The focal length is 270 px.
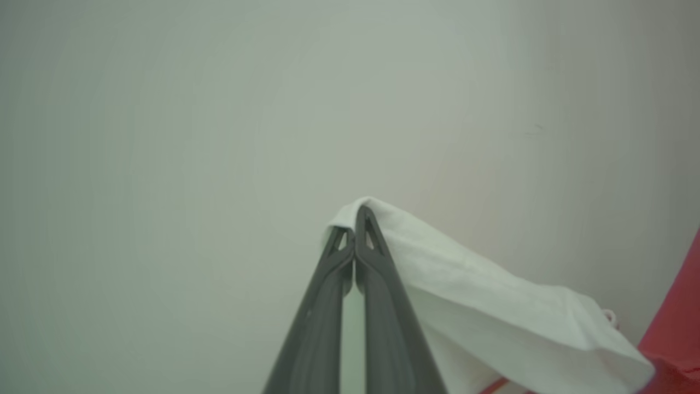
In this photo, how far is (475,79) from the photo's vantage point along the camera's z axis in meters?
0.485

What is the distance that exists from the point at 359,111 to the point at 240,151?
19.3 centimetres

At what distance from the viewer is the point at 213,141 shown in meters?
0.373

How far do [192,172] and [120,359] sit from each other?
239 mm

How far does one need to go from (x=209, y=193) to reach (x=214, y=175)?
27mm

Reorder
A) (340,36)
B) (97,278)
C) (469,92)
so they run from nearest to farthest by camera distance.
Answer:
(97,278)
(340,36)
(469,92)

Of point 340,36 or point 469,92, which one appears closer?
point 340,36

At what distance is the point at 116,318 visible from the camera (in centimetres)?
27.5

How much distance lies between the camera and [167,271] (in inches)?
12.98

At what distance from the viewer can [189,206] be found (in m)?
0.368

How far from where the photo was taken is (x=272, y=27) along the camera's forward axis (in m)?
0.373

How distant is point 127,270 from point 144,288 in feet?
0.102

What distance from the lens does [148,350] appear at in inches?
11.13

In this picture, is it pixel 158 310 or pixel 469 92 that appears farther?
pixel 469 92

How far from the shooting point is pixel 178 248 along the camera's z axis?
35.0 centimetres

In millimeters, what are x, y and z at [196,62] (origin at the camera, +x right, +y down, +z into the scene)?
(-218, -205, 358)

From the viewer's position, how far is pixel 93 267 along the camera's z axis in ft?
0.939

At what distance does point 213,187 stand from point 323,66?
24.4 cm

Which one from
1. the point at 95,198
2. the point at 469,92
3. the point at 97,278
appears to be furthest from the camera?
the point at 469,92

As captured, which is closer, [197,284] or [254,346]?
[197,284]

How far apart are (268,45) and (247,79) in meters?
0.058

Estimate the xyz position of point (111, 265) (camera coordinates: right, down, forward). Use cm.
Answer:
(-28.5, 6.8, 29.8)

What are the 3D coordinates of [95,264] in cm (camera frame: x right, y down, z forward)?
(-29.7, 6.4, 28.9)
